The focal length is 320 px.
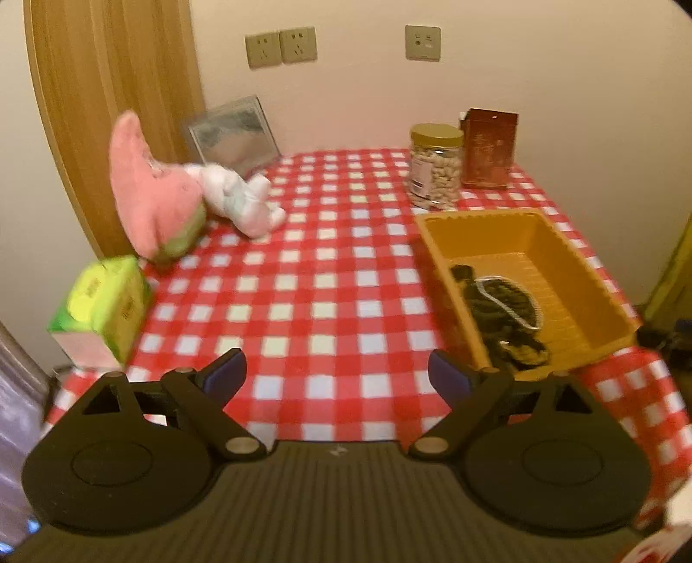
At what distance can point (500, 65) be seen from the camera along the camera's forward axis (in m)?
0.606

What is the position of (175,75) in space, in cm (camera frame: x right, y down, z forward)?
(-35.7, -43.8, 54.7)

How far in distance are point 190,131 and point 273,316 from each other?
447 mm

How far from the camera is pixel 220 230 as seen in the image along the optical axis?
546mm

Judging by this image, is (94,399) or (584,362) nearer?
(94,399)

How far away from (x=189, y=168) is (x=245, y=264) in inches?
8.20

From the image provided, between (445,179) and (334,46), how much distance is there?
1.415ft

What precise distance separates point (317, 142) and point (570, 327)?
2.314ft

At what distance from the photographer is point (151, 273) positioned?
464mm

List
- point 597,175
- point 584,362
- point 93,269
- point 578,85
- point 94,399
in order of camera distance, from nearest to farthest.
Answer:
point 94,399, point 584,362, point 93,269, point 578,85, point 597,175

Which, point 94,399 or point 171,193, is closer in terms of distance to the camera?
point 94,399

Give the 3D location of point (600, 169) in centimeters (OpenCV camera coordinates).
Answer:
(85.1, -34.0, 74.2)

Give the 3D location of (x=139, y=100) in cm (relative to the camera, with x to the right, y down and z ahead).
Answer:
(-36.3, -31.8, 44.3)

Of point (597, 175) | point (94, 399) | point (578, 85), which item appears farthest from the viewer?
point (597, 175)

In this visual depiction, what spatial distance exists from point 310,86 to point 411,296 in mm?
585

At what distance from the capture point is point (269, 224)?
20.09 inches

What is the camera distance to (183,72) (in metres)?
0.574

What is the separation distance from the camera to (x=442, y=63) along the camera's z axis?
24.68 inches

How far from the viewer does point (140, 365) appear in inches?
13.03

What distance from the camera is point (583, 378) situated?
270 mm

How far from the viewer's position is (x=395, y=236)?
0.496 meters

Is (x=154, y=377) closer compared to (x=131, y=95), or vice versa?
(x=154, y=377)

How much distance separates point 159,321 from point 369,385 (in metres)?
0.288
